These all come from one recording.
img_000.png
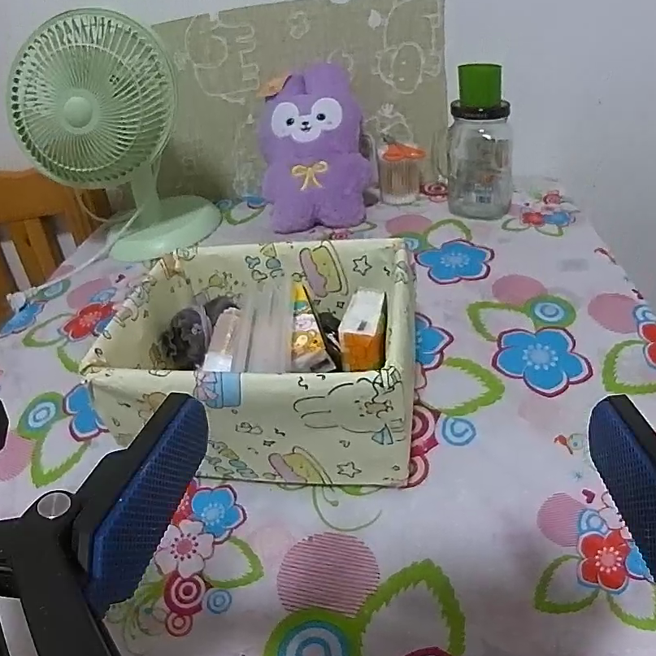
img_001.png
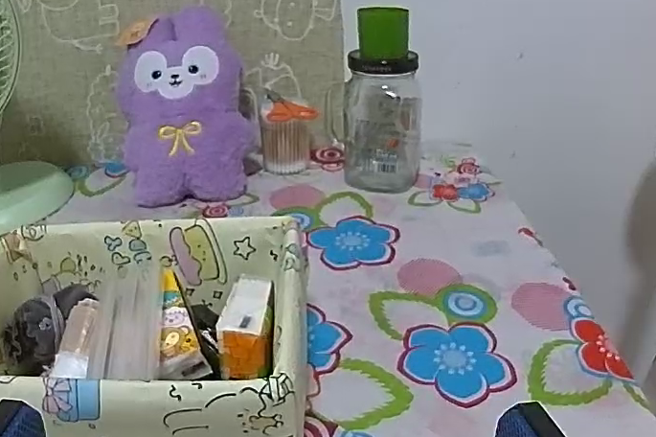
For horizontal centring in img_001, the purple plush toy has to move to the right.
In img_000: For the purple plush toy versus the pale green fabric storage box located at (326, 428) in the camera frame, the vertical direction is up.
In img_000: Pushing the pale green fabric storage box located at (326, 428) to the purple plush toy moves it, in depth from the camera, farther
